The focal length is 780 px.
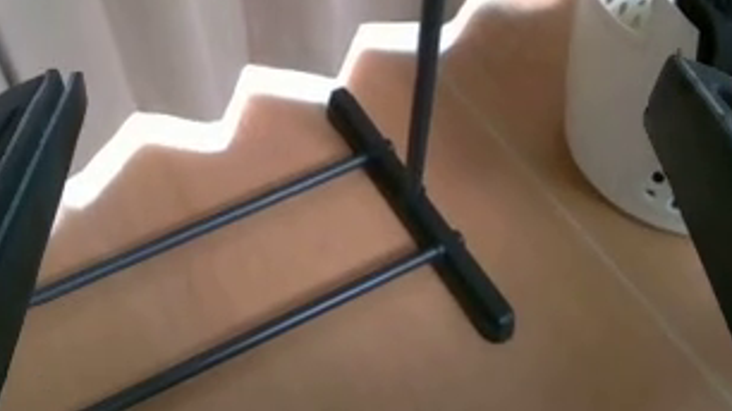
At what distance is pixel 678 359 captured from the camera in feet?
3.012

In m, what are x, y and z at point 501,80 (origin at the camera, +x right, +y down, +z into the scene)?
(0.196, -0.188, 1.162)

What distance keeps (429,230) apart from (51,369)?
1.532 feet

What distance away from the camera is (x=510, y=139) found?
109.7cm

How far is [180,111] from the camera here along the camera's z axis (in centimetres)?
104.3

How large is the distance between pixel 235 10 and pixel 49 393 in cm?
51.3

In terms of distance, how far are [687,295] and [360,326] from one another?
0.387 m

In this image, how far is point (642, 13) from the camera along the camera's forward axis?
2.790 ft

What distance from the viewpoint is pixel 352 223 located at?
1011 mm

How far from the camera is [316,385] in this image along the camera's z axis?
89.0 centimetres

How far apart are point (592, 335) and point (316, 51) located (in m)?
0.504

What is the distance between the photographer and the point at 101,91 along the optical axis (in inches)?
37.86

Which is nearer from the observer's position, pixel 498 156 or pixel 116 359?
pixel 116 359

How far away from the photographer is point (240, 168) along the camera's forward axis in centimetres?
105.9

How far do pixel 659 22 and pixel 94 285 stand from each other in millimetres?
695

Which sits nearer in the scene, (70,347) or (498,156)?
(70,347)

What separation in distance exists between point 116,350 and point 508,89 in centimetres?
64.7

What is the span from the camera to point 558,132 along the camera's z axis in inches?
43.61

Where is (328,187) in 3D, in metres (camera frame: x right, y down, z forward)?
(-0.051, -0.026, 1.042)

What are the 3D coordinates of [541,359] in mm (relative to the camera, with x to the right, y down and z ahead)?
(193, 169, 915)

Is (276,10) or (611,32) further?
(276,10)
